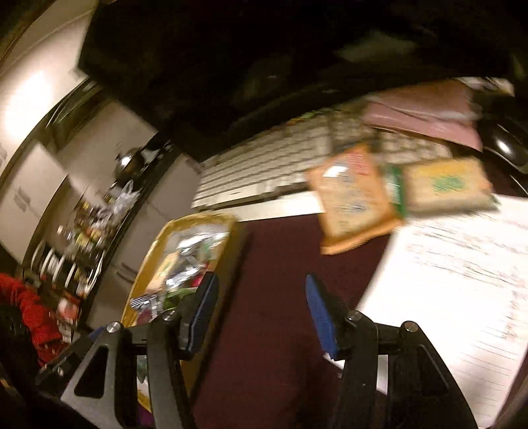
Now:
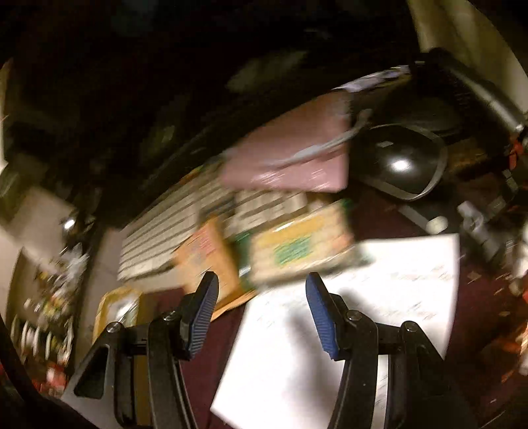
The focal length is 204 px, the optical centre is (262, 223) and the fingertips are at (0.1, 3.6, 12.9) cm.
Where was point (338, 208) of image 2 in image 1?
[478, 162]
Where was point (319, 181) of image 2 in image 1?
[462, 139]
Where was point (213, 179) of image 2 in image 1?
[347, 119]
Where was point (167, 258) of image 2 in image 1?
[288, 182]
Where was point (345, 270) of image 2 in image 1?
[481, 212]
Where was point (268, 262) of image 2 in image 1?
[426, 189]
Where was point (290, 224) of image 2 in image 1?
[442, 164]
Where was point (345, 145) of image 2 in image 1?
[474, 122]
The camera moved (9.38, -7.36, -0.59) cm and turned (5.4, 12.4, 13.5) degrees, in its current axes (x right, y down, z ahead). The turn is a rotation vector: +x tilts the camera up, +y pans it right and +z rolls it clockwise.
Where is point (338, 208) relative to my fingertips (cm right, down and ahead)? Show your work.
In image 1: (478, 162)
Lens distortion: too large to triangulate
Estimated depth ≈ 14.6 cm
Right of the camera ≈ 5.7 cm
Down from the camera ≈ -1.2 cm
From the fingertips = (right, down, depth) − fingertips = (5.7, -1.2, 14.6) − (0.1, 3.6, 12.9) = (5.6, -4.8, 1.7) cm
Would closing now pinch that exact spot? no
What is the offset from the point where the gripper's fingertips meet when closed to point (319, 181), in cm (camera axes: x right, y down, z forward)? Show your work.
In image 1: (462, 139)
Lens distortion: too large to triangulate
Estimated depth ≈ 16.0 cm
Right of the camera ≈ 4.7 cm
Down from the camera ≈ -3.5 cm
From the fingertips = (right, down, depth) − fingertips = (4.7, -3.5, 16.0) − (0.1, 3.6, 12.9) = (4.6, -7.1, 3.1) cm
Would closing now pinch that exact spot? no
